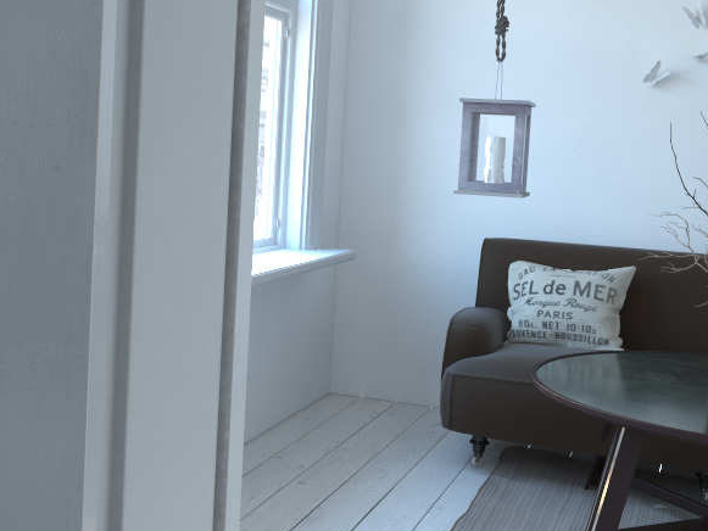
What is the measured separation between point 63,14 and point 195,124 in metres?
0.23

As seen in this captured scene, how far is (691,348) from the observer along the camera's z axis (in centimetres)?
446

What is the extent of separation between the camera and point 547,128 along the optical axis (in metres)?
4.86

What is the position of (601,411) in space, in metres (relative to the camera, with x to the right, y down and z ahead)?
(0.69, 0.41, 3.09)

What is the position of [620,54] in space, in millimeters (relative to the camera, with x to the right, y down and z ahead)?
(1164, -924, 4729)

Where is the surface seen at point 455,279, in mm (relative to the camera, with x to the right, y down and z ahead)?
(469, 63, 5052)

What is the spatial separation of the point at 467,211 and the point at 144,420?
13.1 feet

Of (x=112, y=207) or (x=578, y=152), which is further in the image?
(x=578, y=152)

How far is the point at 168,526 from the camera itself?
1.18 metres

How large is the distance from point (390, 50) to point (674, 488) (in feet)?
7.56

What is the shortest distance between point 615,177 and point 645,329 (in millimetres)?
707

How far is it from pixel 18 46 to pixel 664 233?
4.12 meters

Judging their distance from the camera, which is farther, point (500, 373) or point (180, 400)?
point (500, 373)

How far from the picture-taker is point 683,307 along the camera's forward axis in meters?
4.48

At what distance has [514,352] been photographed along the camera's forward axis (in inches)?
165

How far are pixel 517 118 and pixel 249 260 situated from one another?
7.75ft

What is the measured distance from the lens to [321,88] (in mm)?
4626

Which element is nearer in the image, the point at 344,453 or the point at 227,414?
the point at 227,414

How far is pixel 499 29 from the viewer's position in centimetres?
361

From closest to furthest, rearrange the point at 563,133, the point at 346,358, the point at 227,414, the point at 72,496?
the point at 72,496, the point at 227,414, the point at 563,133, the point at 346,358

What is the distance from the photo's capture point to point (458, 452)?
4.40 meters

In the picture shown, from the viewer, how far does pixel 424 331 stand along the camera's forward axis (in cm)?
512

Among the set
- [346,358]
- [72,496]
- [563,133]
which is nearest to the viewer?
[72,496]
